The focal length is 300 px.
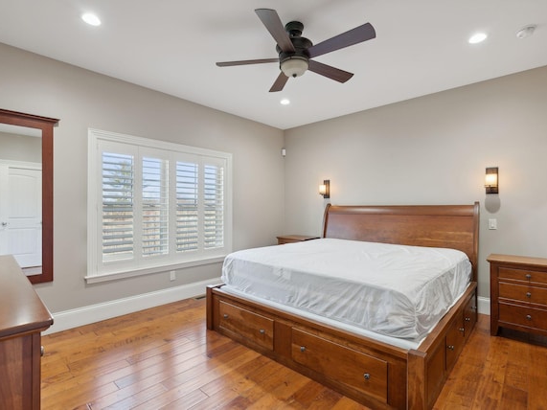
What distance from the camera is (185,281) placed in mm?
4283

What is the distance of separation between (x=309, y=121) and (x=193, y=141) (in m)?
2.15

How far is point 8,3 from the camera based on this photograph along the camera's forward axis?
2257mm

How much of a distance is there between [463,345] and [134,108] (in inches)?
174

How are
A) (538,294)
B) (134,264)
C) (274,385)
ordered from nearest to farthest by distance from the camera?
(274,385), (538,294), (134,264)

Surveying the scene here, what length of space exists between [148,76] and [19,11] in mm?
1272

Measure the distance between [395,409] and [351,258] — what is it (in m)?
1.29

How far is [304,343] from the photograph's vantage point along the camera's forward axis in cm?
232

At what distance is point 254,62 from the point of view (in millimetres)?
2492

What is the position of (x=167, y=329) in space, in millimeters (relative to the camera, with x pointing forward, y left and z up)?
(3229, 1154, -1344)

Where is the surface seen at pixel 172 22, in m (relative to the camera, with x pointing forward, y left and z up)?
(2.51, 0.85, 1.54)

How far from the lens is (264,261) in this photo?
9.26ft

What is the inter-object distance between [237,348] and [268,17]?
2.70 m

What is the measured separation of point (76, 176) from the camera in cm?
328

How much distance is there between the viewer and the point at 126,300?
3671mm

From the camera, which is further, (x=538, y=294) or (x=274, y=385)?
(x=538, y=294)

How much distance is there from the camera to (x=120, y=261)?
11.9ft

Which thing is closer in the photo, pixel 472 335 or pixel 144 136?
pixel 472 335

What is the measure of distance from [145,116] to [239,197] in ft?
6.20

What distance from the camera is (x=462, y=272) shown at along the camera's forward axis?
10.2 ft

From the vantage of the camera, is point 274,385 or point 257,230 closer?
point 274,385

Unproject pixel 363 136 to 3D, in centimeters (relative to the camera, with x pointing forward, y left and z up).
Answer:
(478, -143, 109)

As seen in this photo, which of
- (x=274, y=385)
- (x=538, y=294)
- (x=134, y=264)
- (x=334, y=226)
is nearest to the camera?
(x=274, y=385)
